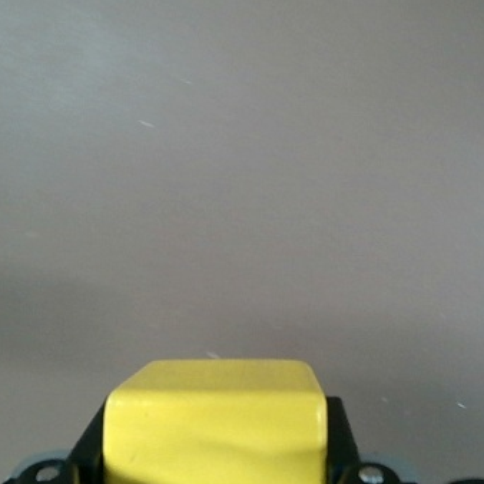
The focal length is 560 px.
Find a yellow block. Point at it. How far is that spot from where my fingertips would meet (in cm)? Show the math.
Where the fingertips would meet: pixel (227, 427), depth ≈ 16.4 cm
Yellow block: pixel (218, 441), depth ≈ 11.7 cm
Forward = object depth - fingertip depth = 11.7 - 16.4 = -4.7 cm
Right of the fingertips ≈ 0.1 cm
Down from the fingertips ≈ -1.4 cm
Straight-line distance = √(forward² + right² + down²) = √((-4.7)² + 0.1² + (-1.4)²) = 4.9 cm
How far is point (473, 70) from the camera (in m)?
0.323
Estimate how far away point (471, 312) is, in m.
0.332
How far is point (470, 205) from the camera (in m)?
0.328
